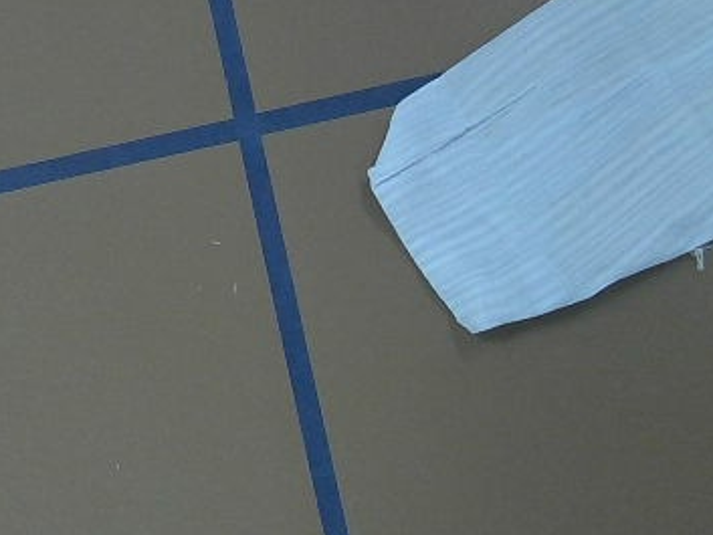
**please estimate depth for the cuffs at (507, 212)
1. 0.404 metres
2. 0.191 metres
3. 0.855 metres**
1

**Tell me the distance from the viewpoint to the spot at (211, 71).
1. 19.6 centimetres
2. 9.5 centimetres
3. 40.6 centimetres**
3

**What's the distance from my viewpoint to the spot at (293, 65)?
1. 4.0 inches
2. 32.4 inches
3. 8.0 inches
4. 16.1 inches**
4

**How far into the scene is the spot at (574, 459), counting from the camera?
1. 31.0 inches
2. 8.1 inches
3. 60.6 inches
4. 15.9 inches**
4

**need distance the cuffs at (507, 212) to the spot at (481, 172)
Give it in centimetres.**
2.0 centimetres

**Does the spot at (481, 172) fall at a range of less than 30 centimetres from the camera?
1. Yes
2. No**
2

